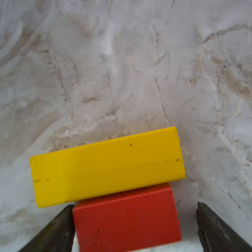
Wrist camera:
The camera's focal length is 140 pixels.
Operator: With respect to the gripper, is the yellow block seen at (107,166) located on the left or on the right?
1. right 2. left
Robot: 2.
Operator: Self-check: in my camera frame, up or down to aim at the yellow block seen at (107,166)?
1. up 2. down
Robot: 1.
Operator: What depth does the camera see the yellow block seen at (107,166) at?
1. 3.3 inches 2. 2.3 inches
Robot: 1.
